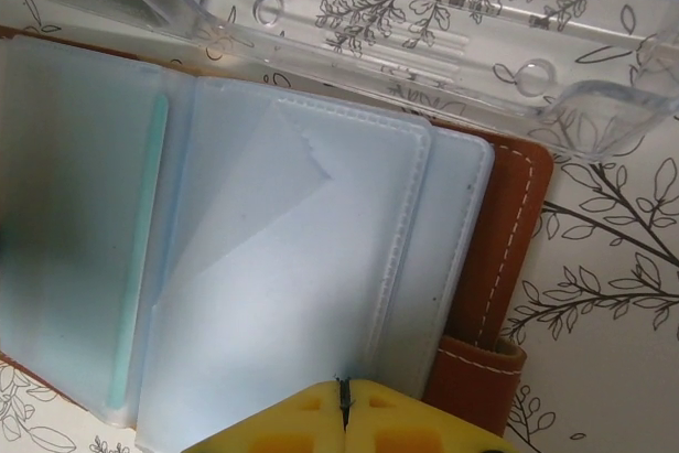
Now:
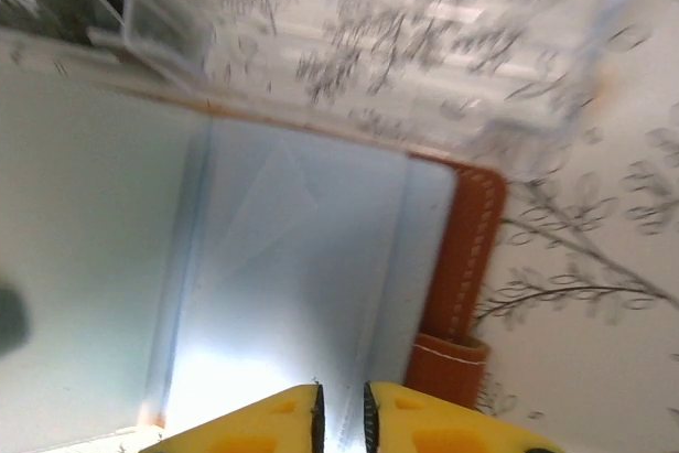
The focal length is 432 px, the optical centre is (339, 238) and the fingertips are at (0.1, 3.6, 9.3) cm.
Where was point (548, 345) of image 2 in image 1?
[601, 358]
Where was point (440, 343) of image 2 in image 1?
[467, 348]
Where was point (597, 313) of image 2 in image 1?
[665, 325]
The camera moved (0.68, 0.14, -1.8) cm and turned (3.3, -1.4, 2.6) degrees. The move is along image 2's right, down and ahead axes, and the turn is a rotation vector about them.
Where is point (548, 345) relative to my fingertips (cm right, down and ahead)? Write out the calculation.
In image 1: (601, 358)
Lens distortion: small
Corrected for the turn = (601, 358) rotated by (-3.3, 1.4, -2.6) degrees = (626, 375)
Parallax in x = 626 - 548 = 78 px
Pixels from centre = 626 - 339 = 287 px
Depth = (focal length * move right - pixels from centre * move ahead) / parallax = (432 * 0.68 - 287 * (-1.8)) / 78 = (293.76 - (-516.6)) / 78 = 810.36 / 78 = 10.4 cm
Right of the camera = (x - centre x) * depth / focal length = (548 - 339) * 10.4 / 432 = 5.0 cm
Down from the camera = (y - centre y) * depth / focal length = (345 - 238) * 10.4 / 432 = 2.6 cm
Offset = (right, down, depth) - fingertips = (5.0, 2.6, 10.4) - (0.1, 3.6, 9.3) = (4.9, -1.0, 1.1) cm
Between the fingers? maybe
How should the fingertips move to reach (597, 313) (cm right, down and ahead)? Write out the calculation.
In image 1: (665, 325)
Lens distortion: small
Corrected for the turn = (665, 325) rotated by (-3.3, 1.4, -2.6) degrees = (690, 337)
Parallax in x = 690 - 597 = 93 px
Pixels from centre = 690 - 339 = 351 px
Depth = (focal length * move right - pixels from centre * move ahead) / parallax = (432 * 0.68 - 351 * (-1.8)) / 93 = (293.76 - (-631.8)) / 93 = 925.56 / 93 = 10.0 cm
Right of the camera = (x - centre x) * depth / focal length = (597 - 339) * 10.0 / 432 = 6.0 cm
Down from the camera = (y - centre y) * depth / focal length = (313 - 238) * 10.0 / 432 = 1.7 cm
Offset = (right, down, depth) - fingertips = (6.0, 1.7, 10.0) - (0.1, 3.6, 9.3) = (5.9, -1.9, 0.7) cm
Between the fingers? no
